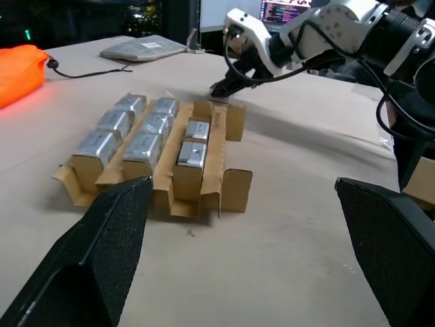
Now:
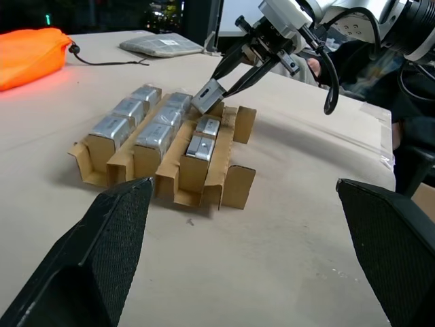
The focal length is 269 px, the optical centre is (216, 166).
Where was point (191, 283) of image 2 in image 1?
[197, 300]
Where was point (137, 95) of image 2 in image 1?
[121, 105]
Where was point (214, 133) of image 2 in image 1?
[205, 137]
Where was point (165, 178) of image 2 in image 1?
[159, 192]
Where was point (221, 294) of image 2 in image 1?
[230, 309]
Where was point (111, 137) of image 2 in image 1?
[97, 155]
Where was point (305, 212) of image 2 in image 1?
[308, 207]
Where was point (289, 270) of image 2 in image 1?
[299, 272]
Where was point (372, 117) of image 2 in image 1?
[365, 98]
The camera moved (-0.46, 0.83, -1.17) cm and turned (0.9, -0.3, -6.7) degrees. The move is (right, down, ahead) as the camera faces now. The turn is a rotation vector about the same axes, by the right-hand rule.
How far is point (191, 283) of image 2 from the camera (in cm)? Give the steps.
Match in image 1: (197, 300)
Lens distortion: small
With the camera's turn undone = (197, 300) rotated by (-0.9, 0.3, 6.7) degrees = (182, 302)
Parallax in y = 302 - 283 = 19 px
Pixels from centre = 302 - 166 = 136 px
Depth = (focal length * move down - pixels from centre * move ahead) / parallax = (269 * 0.83 - 136 * (-1.17)) / 19 = (223.27 - (-159.12)) / 19 = 382.39 / 19 = 20.1 cm
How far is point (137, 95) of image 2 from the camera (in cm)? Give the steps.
Match in image 1: (121, 105)
Lens distortion: small
With the camera's turn undone = (121, 105) rotated by (-0.9, 0.3, 6.7) degrees = (130, 99)
Parallax in x = 130 - 137 = -7 px, too small to triangulate
Depth by eye ≈ 32.6 cm
